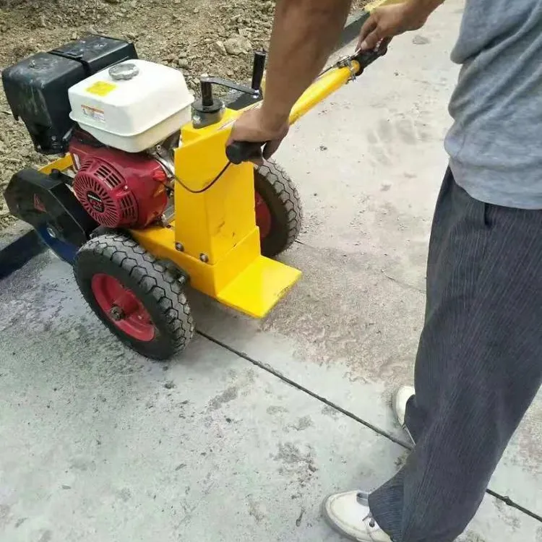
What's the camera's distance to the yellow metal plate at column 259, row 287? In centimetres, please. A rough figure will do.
261 cm from the camera.
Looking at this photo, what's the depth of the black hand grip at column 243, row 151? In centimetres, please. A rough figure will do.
206 cm or so.
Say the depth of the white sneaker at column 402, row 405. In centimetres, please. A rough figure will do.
I'd estimate 251 cm.
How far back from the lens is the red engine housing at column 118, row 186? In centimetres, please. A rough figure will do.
I'd say 248 cm.
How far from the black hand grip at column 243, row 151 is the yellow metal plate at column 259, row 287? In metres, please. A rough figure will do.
Best guess: 0.63 m.
